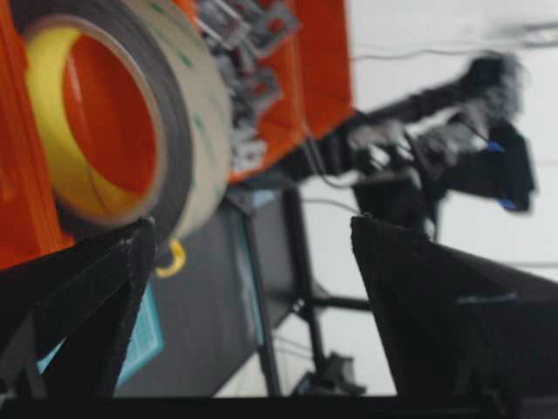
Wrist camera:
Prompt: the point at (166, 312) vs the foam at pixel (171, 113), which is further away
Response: The point at (166, 312)

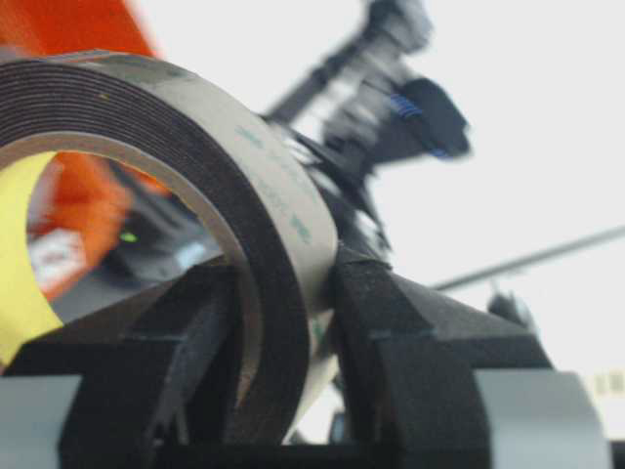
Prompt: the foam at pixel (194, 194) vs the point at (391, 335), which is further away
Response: The foam at pixel (194, 194)

